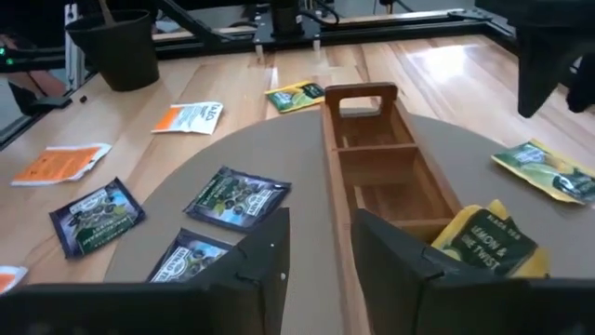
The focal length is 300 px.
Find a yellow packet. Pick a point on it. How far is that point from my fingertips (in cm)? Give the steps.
Where the fingertips would meet: pixel (325, 219), depth ≈ 10.9 cm
Yellow packet: pixel (482, 240), depth ≈ 15.0 cm
Ahead = object depth − fingertip depth = 15.0 − 10.9 = 4.1 cm
Right of the fingertips ≈ 8.3 cm
Down from the fingertips ≈ 1.8 cm
Distance = √(ahead² + right² + down²) = √(4.1² + 8.3² + 1.8²) = 9.4 cm
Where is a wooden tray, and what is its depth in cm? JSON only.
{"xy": [387, 180], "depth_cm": 25.7}
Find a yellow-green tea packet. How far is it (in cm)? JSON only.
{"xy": [552, 172], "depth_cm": 26.3}
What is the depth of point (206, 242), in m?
0.24
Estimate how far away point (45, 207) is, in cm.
28.8
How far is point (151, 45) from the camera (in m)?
0.47
